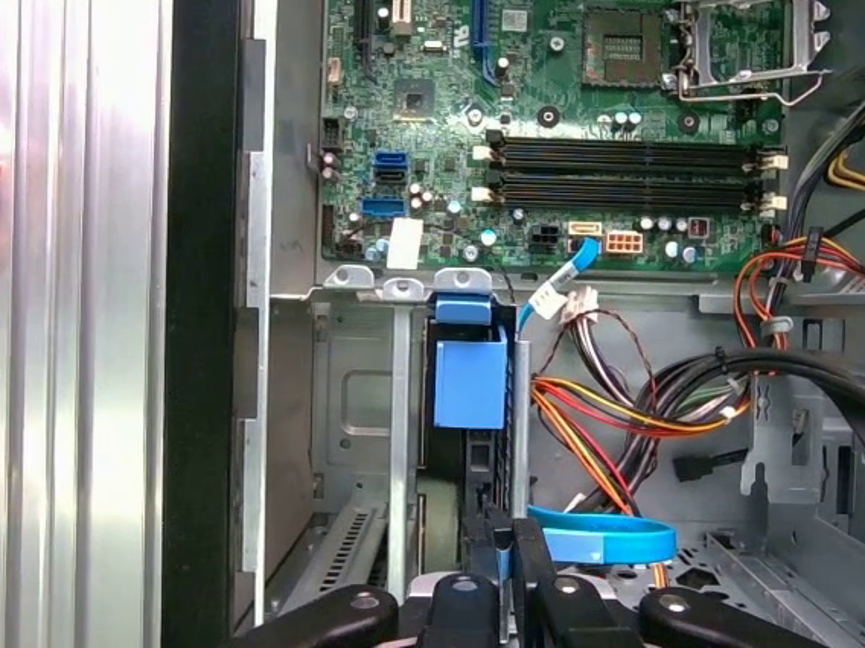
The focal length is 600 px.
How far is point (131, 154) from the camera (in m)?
0.341
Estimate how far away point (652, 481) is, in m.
0.338
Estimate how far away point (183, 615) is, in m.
0.166
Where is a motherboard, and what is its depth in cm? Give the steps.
Location: (509, 110)
Edge pixels: (324, 103), (782, 107)
Apparent span = sqrt((782 - 324)^2 + (107 - 103)^2) = 458 px
True span ≈ 24.4 cm
Depth = focal length * true span / apparent span = 600 * 24.4 / 458 = 32.0 cm
